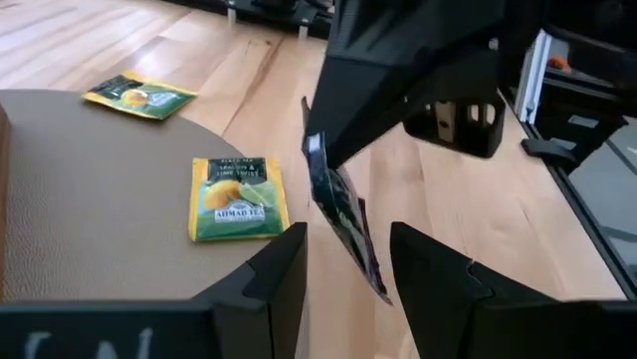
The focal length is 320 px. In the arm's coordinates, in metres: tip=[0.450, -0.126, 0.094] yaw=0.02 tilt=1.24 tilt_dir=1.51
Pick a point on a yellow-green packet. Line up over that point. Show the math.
Yellow-green packet: pixel (237, 194)
Where the gripper would land: (350, 238)
Gap right in the image ~ -0.052 m
Gap up in the image ~ 0.096 m
Image right, in the arm's axes = (cos(yaw), sin(yaw)) = (cos(0.02), sin(0.02)) = (1.000, 0.020)
Image up, in the arm's axes = (-sin(yaw), cos(yaw)) = (-0.020, 1.000)
Move = gap right * image right + gap up * image up = -0.052 * (1.000, 0.020) + 0.096 * (-0.020, 1.000) = (-0.054, 0.095) m
Target = tip + move = (0.450, -0.126) + (-0.054, 0.095) = (0.396, -0.031) m
Distance to move = sqrt((-0.054)**2 + 0.095**2) = 0.109 m
Lined up to begin with (within 0.02 m)? 0.109 >= 0.02, so no
